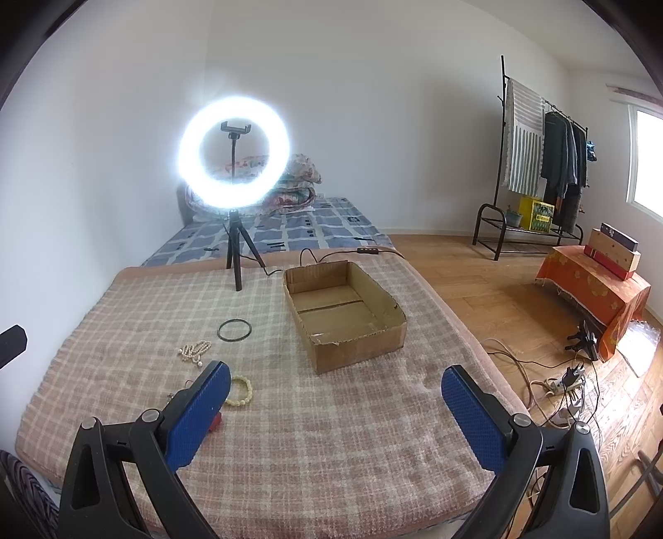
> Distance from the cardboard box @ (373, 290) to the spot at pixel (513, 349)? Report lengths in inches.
About 30.9 inches.
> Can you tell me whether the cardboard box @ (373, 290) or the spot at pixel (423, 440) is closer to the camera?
The spot at pixel (423, 440).
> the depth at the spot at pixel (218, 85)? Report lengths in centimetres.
About 121.5 centimetres.
